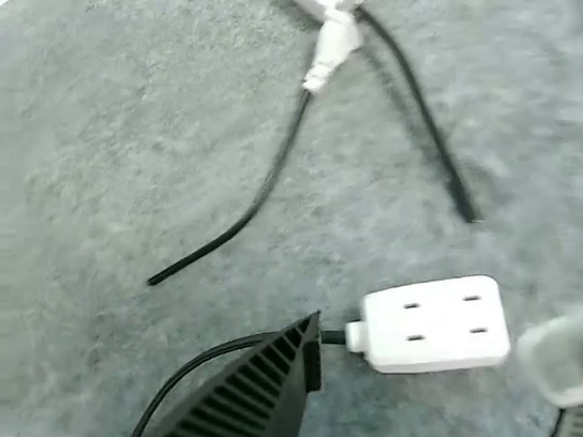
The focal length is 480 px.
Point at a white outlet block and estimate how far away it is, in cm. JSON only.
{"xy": [434, 325], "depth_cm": 17.3}
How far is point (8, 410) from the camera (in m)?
0.230
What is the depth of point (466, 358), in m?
0.168
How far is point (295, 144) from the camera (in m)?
0.240
